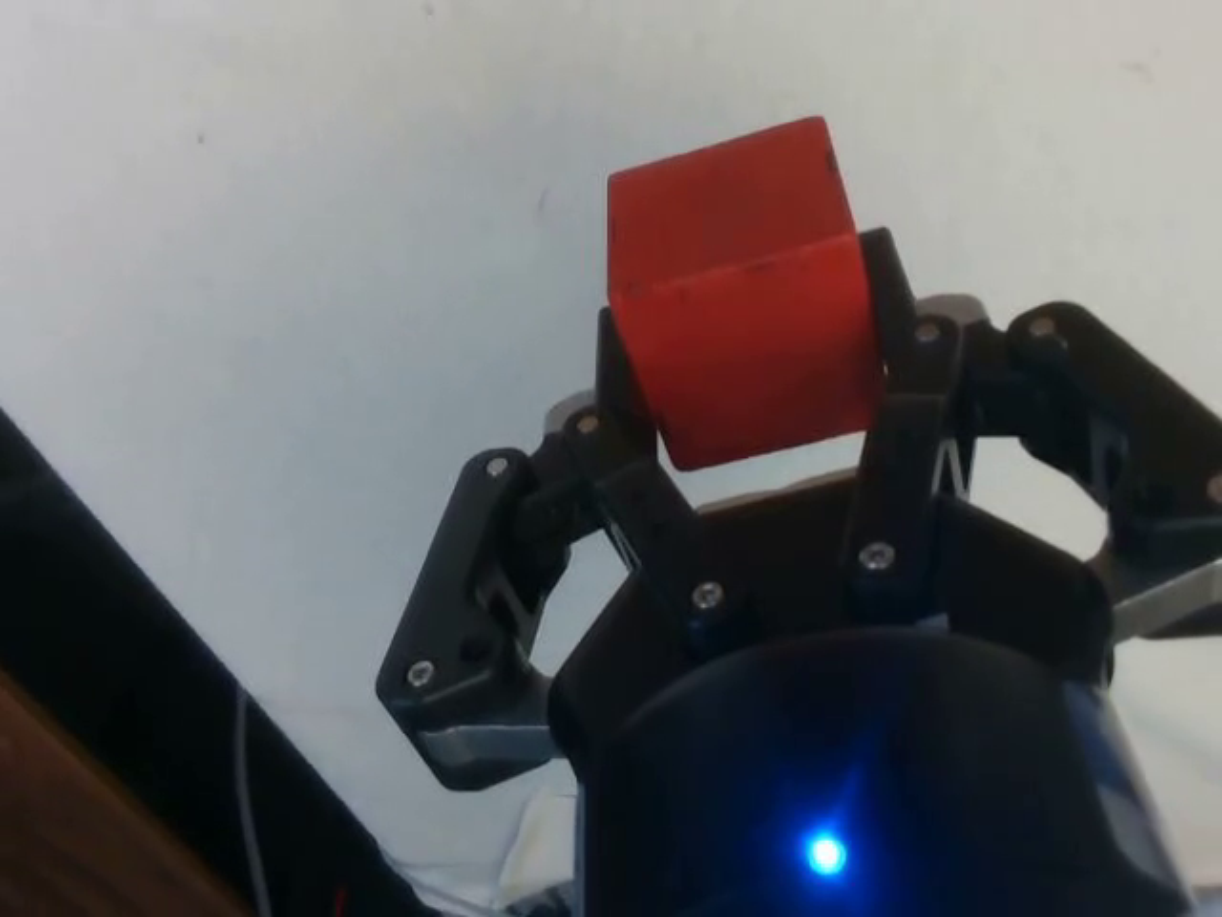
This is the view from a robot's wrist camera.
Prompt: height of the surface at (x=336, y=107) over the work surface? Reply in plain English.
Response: Its height is 0.0 cm.

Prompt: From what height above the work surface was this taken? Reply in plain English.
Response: It's 42.2 cm up.

